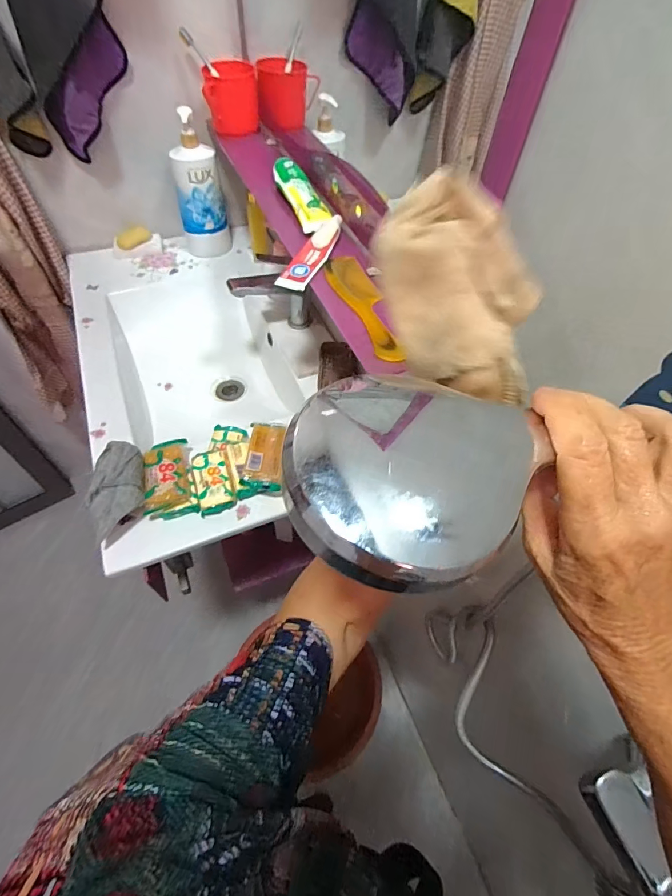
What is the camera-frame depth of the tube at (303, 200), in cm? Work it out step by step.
Edge pixels: (277, 158), (320, 227)
Actual span across the line of sight ≈ 12.6 cm
Span in the image = √((320 − 277)² + (227 − 158)²) = 81 px
Focal length ≈ 430 px
Depth = focal length × actual span / span in the image = 430 × 12.6 / 81 = 66.9 cm
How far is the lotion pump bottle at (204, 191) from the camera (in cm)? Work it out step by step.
Edge pixels: (184, 105), (211, 257)
Actual span across the line of sight ≈ 33.1 cm
Span in the image = √((211 − 184)² + (257 − 105)²) = 154 px
Depth = focal length × actual span / span in the image = 430 × 33.1 / 154 = 92.4 cm
